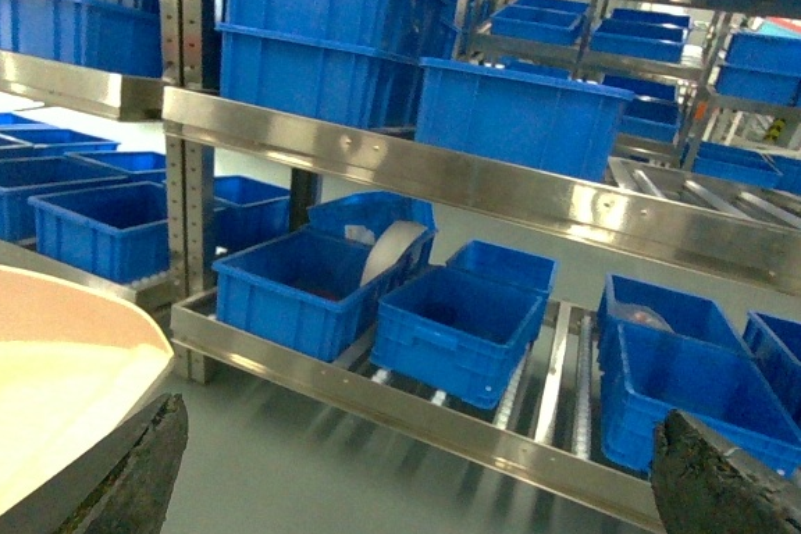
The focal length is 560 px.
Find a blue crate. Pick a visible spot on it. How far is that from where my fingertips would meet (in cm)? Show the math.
Where the fingertips would meet: at (417, 388), depth ≈ 10.1 cm
Blue crate: at (555, 125), depth ≈ 93.0 cm
Ahead = object depth - fingertip depth = 93.0 - 10.1 = 82.9 cm
Right of the fingertips ≈ 30.4 cm
Down from the fingertips ≈ -25.1 cm
Straight-line distance = sqrt(ahead^2 + right^2 + down^2) = sqrt(82.9^2 + 30.4^2 + (-25.1)^2) = 91.8 cm
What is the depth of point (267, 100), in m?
1.16
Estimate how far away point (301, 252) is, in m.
1.78
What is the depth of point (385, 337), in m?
1.30
